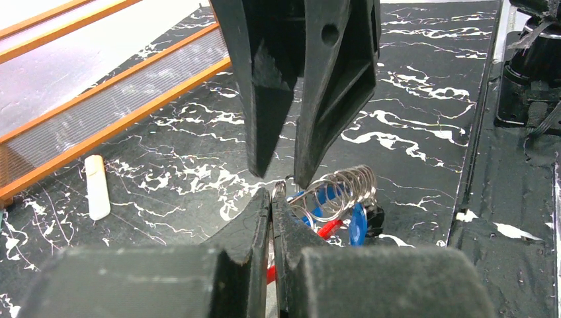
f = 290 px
[request] The spot at (487,113) and the spot at (404,232): which one is nearer to the camera?
[reply] Weighing the spot at (487,113) against the spot at (404,232) for camera distance, the nearer is the spot at (404,232).
[request] How far does the spot at (301,161) lie from the point of view of this shot?
[reply] The depth of the spot at (301,161) is 15.2 centimetres.
[request] How far back from the lens is the spot at (354,87)?
[reply] The depth of the spot at (354,87) is 17.1 centimetres.
[request] Which lies at a shorter distance from the camera: the spot at (181,250) or the spot at (141,110)?
[reply] Of the spot at (181,250) and the spot at (141,110), the lower depth value goes to the spot at (181,250).
[request] Now find how far the spot at (354,87) is from the spot at (301,161).
[reply] The spot at (354,87) lies at a distance from the spot at (301,161) of about 5.9 centimetres.
[request] What's the distance from my viewpoint to the spot at (192,122)?
[reply] The spot at (192,122) appears at a camera distance of 44.0 centimetres.
